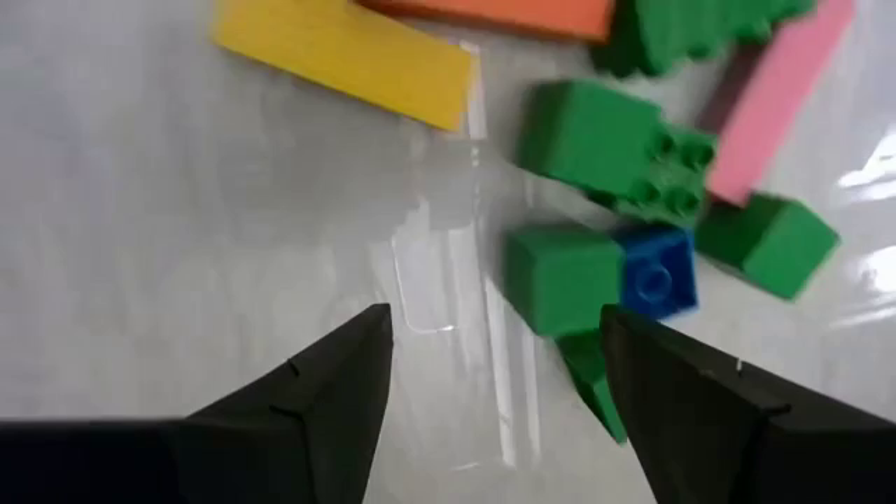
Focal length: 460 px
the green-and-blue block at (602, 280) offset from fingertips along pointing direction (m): 0.04
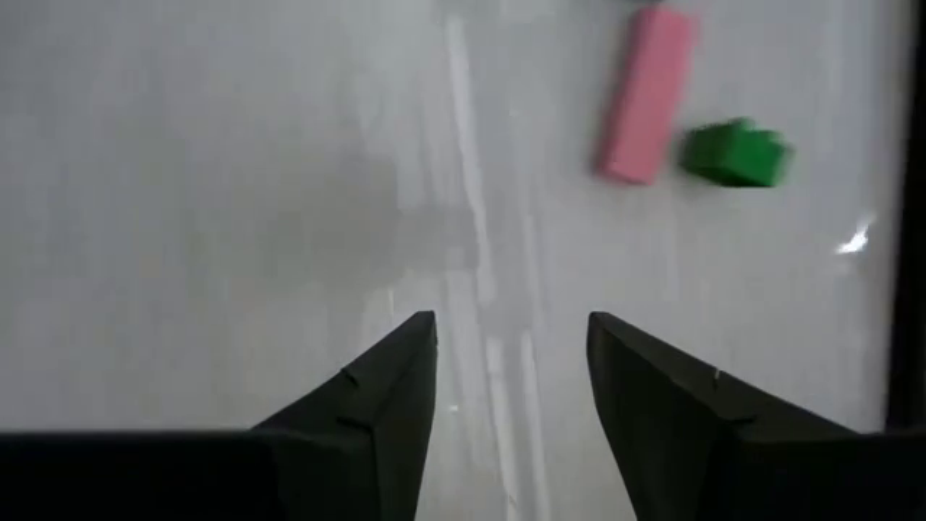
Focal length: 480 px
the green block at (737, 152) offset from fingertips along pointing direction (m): 0.11
